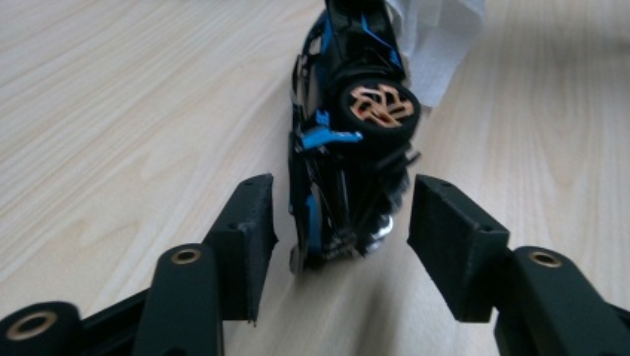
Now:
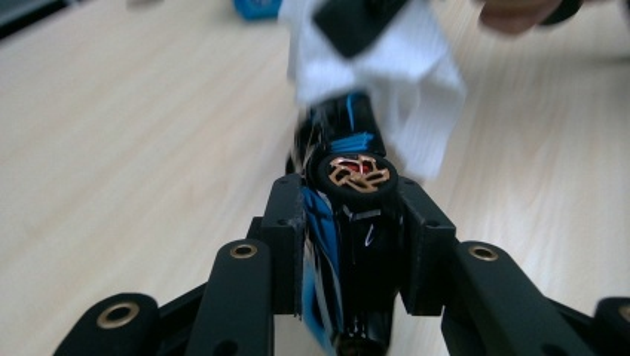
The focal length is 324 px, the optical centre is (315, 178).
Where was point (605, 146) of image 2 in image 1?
out of view
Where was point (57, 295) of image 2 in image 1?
out of view
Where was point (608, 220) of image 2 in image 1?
out of view
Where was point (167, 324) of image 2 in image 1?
on the gripper
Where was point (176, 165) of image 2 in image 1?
[62, 186]
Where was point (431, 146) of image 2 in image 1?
moved
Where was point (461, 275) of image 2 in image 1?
on the gripper
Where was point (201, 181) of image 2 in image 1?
[98, 215]
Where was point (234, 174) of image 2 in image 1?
[151, 204]
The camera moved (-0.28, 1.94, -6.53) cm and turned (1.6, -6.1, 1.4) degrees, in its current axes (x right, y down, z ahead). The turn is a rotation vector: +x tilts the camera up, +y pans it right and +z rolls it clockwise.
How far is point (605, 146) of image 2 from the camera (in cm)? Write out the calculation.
Match in image 1: out of view, so can't triangulate
Estimated depth ≈ 20.1 cm
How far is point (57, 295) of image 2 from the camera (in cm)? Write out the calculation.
Match in image 1: out of view, so can't triangulate
Estimated depth ≈ 17.0 cm
